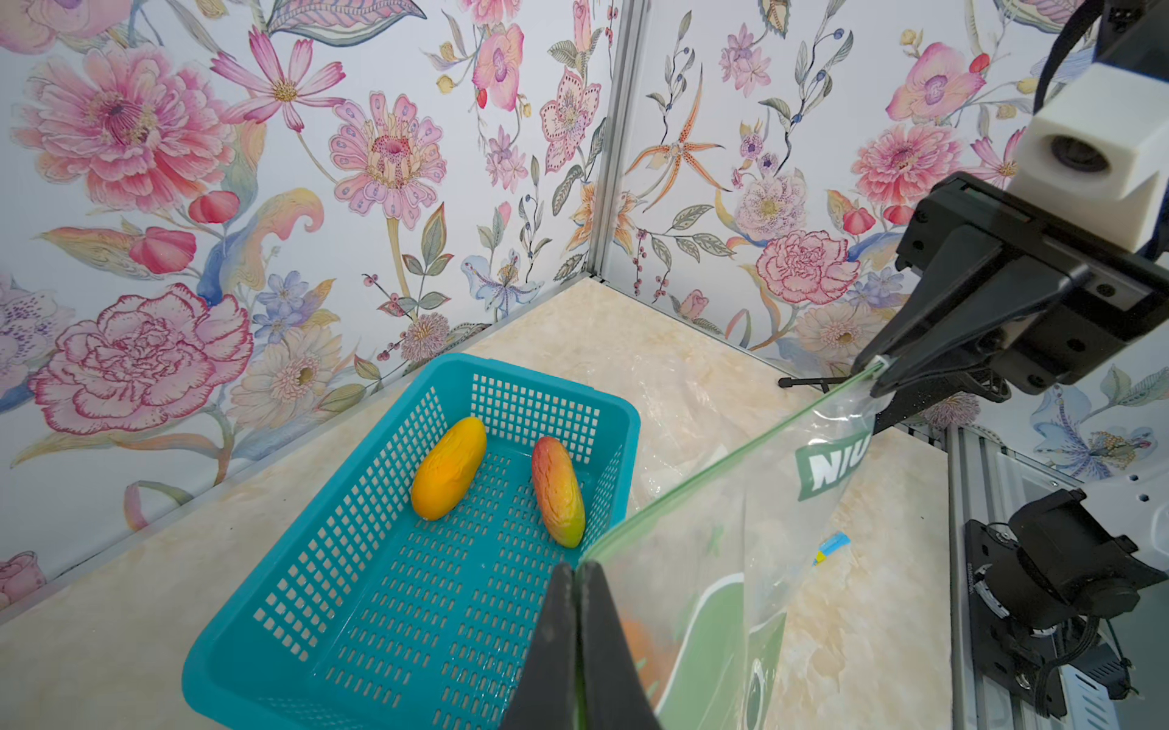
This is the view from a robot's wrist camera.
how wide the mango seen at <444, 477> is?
5.7 cm
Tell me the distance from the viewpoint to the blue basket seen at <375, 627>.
37.4 cm
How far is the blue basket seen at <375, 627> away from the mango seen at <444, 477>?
13.5 cm
